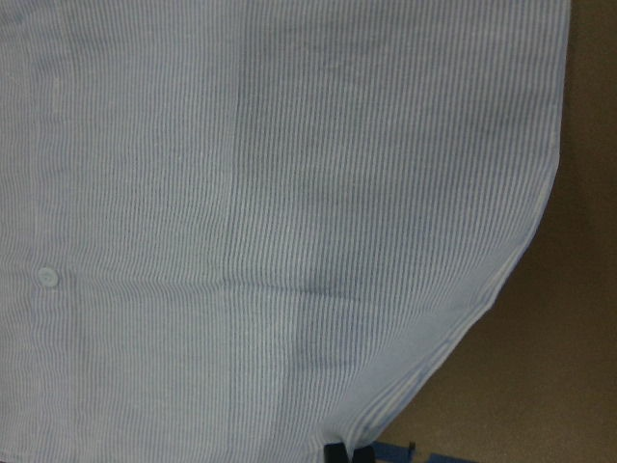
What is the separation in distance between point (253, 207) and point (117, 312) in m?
0.11

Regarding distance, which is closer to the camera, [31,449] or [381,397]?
[381,397]

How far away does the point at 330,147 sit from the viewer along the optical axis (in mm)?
223

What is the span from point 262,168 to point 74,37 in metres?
0.13

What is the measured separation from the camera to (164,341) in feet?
0.85

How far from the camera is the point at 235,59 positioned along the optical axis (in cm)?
22.8

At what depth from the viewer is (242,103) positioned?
0.755ft

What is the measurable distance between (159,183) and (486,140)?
0.562 ft

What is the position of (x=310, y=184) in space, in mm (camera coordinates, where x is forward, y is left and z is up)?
(227, -1, 23)

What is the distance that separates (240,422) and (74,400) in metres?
0.11

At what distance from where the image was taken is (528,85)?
20.0 centimetres

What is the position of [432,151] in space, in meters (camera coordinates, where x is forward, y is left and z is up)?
(0.213, -0.059, 0.037)

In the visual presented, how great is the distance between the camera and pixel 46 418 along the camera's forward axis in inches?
11.31

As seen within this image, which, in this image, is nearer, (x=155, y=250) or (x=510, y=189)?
(x=510, y=189)

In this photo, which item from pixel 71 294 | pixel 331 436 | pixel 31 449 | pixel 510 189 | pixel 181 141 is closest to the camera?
pixel 331 436

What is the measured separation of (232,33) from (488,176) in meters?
0.14

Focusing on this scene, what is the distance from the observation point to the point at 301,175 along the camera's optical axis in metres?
0.23

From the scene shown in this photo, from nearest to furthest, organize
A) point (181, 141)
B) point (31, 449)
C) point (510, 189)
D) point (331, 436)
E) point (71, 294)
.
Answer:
point (331, 436) → point (510, 189) → point (181, 141) → point (71, 294) → point (31, 449)

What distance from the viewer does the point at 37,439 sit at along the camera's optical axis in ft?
0.95

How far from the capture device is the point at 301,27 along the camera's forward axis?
0.716ft

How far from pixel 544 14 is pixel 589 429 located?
19.3 centimetres

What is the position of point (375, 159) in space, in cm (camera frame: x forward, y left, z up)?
(21.9, -3.2, 3.5)

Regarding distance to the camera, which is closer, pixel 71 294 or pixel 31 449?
pixel 71 294
